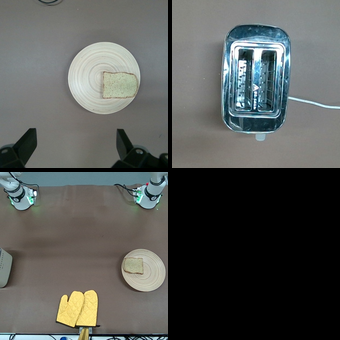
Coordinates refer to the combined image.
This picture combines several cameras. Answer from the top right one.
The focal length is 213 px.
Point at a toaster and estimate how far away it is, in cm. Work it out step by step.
Location: (256, 84)
Edge pixels: (252, 133), (258, 24)
Apparent span = √((258 − 252)² + (133 − 24)²) = 109 px
True span ≈ 24.7 cm
Distance from the camera = focal length × true span / apparent span = 213 × 24.7 / 109 = 48.3 cm
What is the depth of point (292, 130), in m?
0.686
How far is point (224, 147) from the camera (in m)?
0.685
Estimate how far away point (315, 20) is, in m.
0.644
